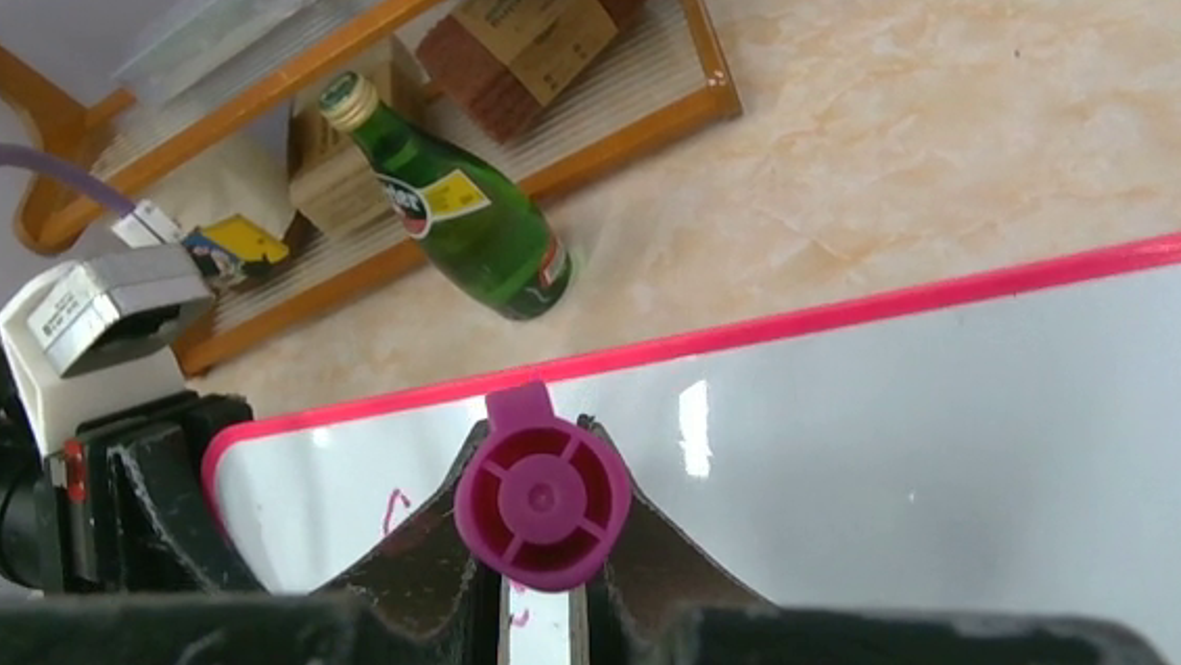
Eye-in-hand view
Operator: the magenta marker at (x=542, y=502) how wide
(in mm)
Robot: I'd say 16 mm.
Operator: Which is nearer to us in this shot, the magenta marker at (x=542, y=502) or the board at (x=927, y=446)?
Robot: It looks like the magenta marker is nearer.
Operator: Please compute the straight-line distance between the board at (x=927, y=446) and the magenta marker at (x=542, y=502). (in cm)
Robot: That's roughly 12.7 cm.
